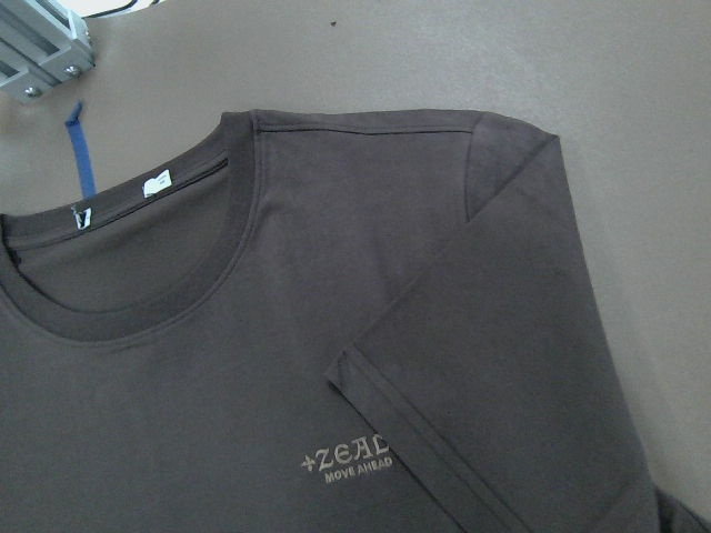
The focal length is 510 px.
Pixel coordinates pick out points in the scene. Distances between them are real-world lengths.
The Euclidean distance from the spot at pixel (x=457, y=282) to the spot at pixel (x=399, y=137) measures 9 centimeters.
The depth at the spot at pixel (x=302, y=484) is 26 centimeters.
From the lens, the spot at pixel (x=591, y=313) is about 25 centimeters away.
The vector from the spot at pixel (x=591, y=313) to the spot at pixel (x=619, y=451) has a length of 6 centimeters.
